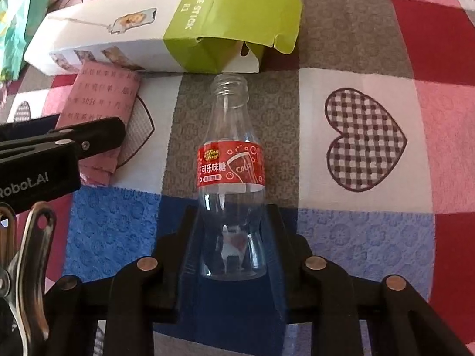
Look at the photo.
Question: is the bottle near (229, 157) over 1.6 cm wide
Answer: yes

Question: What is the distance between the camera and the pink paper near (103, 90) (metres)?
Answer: 0.157 m

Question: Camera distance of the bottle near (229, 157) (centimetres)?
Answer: 11.5 cm

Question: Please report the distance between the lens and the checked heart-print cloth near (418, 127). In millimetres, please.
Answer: 123 mm

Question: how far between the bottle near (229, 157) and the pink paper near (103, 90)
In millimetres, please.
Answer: 101 mm

